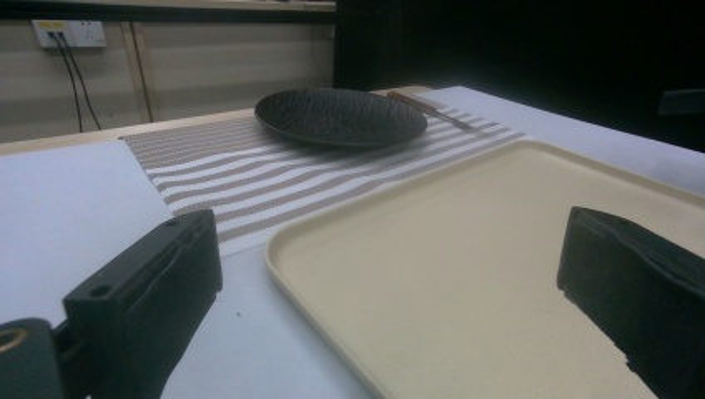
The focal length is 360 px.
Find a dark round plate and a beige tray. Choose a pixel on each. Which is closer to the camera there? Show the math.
Dark round plate: at (333, 117), depth: about 47.2 cm
Beige tray: at (414, 271), depth: about 23.7 cm
Compare the depths: 23.7 < 47.2
Answer: beige tray
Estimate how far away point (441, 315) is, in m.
0.207
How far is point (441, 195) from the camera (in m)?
0.326
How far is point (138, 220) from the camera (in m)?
0.262
